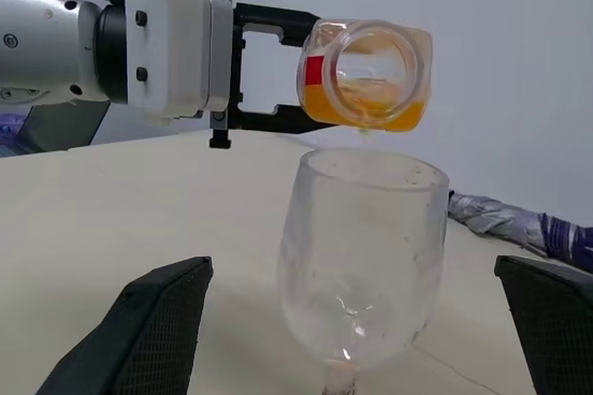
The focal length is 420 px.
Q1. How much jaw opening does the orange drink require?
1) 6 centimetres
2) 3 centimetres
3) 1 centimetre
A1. 1

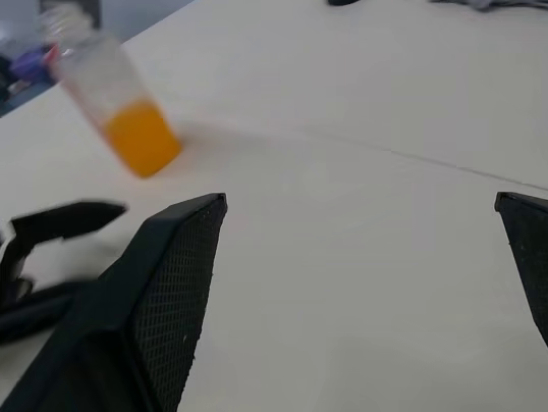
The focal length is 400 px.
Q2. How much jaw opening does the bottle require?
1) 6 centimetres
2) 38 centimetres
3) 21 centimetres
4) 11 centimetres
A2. 1

